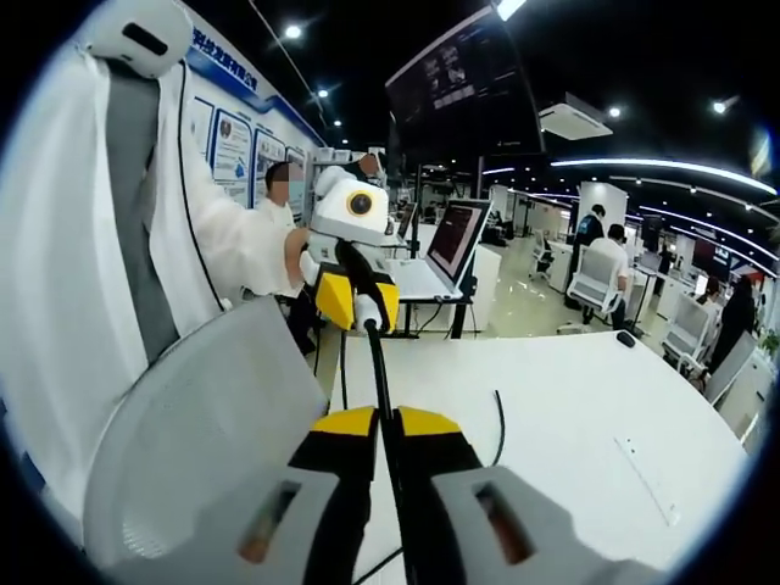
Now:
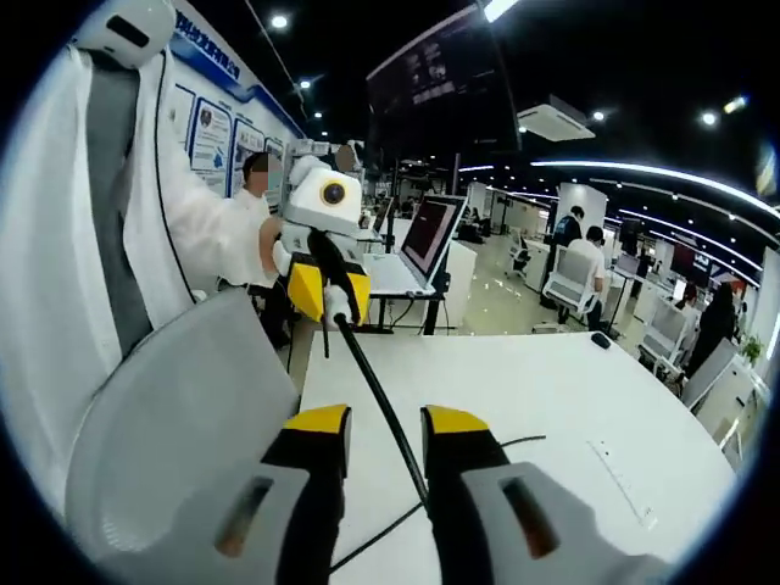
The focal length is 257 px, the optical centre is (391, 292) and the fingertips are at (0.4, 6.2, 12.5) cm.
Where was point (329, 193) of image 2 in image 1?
[356, 203]
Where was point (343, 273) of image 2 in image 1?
[372, 283]
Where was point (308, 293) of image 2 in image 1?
[338, 302]
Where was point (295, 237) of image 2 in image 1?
[322, 247]
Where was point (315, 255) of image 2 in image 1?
[343, 265]
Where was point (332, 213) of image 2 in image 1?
[359, 224]
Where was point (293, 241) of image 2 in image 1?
[320, 252]
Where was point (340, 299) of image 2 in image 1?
[369, 306]
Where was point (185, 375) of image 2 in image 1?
[212, 382]
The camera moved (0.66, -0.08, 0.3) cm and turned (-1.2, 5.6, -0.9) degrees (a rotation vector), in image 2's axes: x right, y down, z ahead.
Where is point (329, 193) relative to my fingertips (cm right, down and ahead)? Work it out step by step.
Same point in image 1: (356, 203)
Lens distortion: small
With the camera's turn undone = (356, 203) rotated by (1.2, -5.6, 0.9) degrees = (331, 194)
Shift in x = 331 - 329 = 2 px, too small to triangulate
Estimated depth ≈ 24.8 cm
Right of the camera ≈ -6.4 cm
Down from the camera ≈ -10.3 cm
Offset = (right, down, depth) - fingertips = (-6.4, -10.3, 24.8) - (0.4, 6.2, 12.5) = (-6.8, -16.5, 12.3) cm
Would the fingertips close on that exact spot? no
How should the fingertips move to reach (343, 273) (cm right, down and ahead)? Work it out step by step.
Same point in image 1: (372, 283)
Lens distortion: small
With the camera's turn undone = (372, 283) rotated by (1.2, -5.6, 0.9) degrees = (347, 277)
Shift in x = 347 - 343 = 4 px, too small to triangulate
Estimated depth ≈ 22.4 cm
Right of the camera = (x - centre x) × depth / focal length = (343 - 391) × 22.4 / 257 = -4.2 cm
Down from the camera = (y - centre y) × depth / focal length = (273 - 292) × 22.4 / 257 = -1.7 cm
Offset = (right, down, depth) - fingertips = (-4.2, -1.7, 22.4) - (0.4, 6.2, 12.5) = (-4.6, -7.9, 9.9) cm
Would the fingertips close on that exact spot? no
